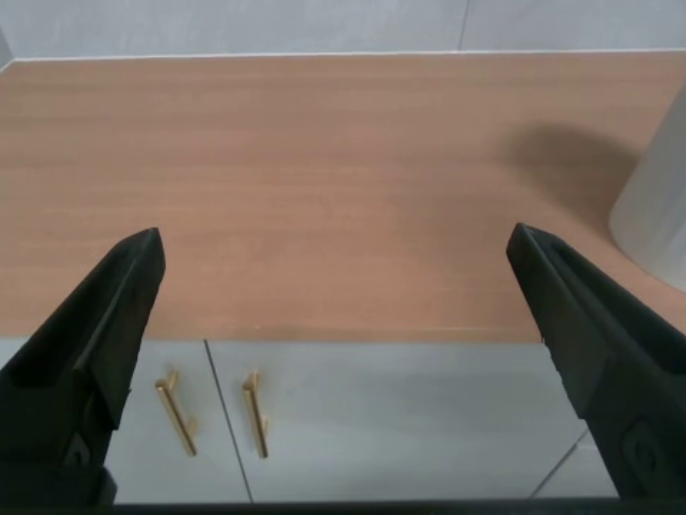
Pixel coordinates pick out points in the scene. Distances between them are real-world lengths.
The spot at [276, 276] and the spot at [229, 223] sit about 91 millimetres from each other.
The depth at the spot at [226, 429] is 504 millimetres.
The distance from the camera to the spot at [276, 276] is 409 millimetres.
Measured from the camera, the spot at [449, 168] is 549 millimetres away.
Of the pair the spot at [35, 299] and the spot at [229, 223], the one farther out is the spot at [229, 223].
